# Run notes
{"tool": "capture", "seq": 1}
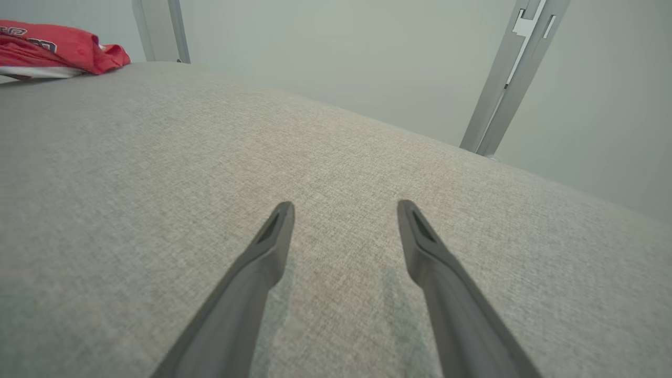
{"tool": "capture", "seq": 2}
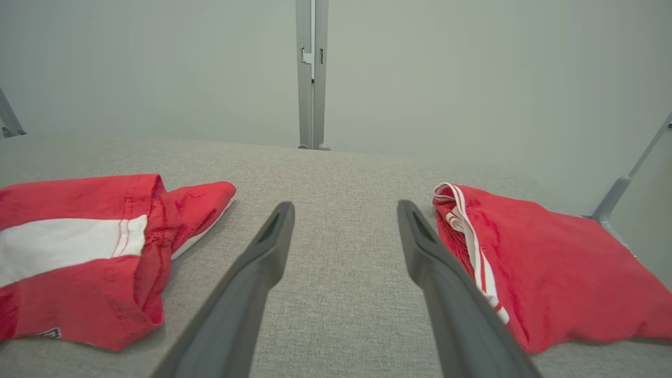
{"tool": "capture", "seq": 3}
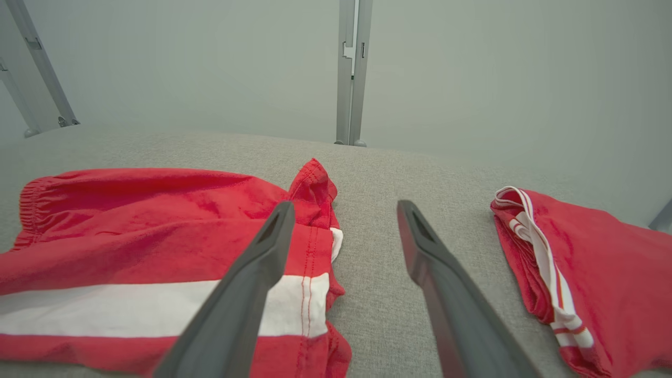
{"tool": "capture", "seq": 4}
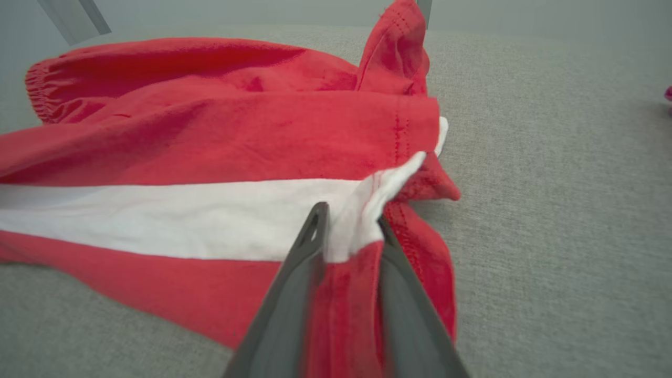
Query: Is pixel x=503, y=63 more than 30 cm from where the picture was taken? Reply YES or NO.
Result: NO.
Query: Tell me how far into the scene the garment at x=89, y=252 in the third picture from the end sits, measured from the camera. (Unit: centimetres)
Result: 16.5 cm.
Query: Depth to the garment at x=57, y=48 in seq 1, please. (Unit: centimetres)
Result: 31.1 cm.
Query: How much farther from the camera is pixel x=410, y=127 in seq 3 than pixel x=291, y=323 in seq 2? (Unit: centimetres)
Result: 55.1 cm.
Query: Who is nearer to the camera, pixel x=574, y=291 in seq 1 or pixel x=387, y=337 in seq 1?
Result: Pixel x=387, y=337 in seq 1.
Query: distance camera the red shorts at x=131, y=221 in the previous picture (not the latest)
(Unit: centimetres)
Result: 21.5 cm.
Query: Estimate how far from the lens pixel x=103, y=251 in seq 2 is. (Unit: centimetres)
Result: 16.7 cm.
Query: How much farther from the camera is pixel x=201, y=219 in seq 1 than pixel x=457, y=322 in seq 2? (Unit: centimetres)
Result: 7.7 cm.
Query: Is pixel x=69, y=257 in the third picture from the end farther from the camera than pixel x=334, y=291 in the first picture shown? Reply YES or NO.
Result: YES.
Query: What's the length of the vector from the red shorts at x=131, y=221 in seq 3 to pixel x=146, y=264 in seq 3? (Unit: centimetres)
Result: 5.3 cm.
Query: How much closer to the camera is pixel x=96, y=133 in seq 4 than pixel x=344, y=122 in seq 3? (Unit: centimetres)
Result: 63.2 cm.
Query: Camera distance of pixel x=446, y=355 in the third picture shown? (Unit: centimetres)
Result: 6.3 cm.
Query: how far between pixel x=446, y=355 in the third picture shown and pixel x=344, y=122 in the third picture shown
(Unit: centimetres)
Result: 74.1 cm.
